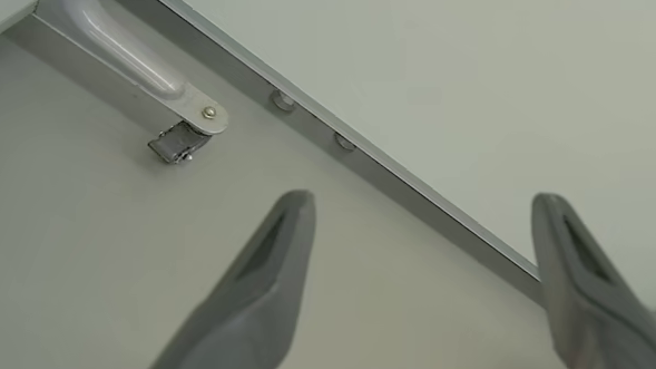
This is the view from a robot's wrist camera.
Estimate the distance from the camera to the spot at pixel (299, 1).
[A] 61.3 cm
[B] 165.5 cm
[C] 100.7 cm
A
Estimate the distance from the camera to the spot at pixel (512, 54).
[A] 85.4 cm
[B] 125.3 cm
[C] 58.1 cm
C
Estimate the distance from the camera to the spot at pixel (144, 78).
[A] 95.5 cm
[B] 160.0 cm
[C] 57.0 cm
C
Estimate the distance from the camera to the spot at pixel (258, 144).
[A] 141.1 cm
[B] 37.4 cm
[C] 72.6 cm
C
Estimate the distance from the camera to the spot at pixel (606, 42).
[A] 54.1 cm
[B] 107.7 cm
A
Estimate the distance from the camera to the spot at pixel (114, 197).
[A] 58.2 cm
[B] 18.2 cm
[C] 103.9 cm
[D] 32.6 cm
A
